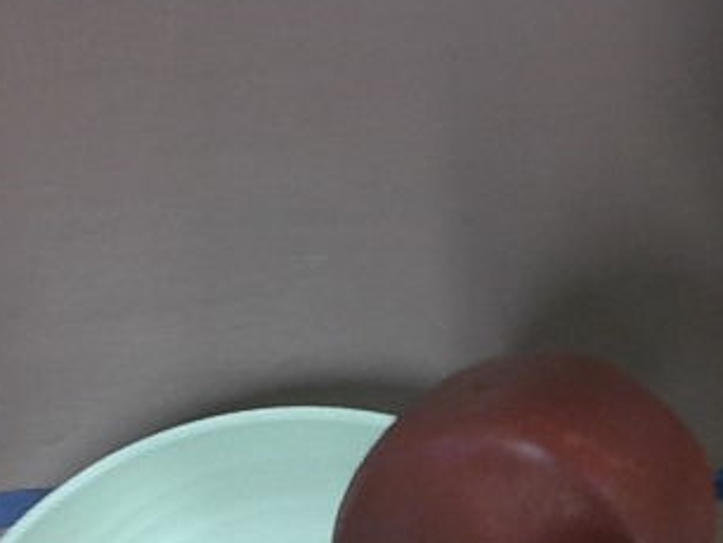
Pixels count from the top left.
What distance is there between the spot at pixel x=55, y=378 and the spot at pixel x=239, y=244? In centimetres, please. 6.1
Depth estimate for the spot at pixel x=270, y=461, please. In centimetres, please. 27.2
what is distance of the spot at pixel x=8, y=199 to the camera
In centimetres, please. 29.6
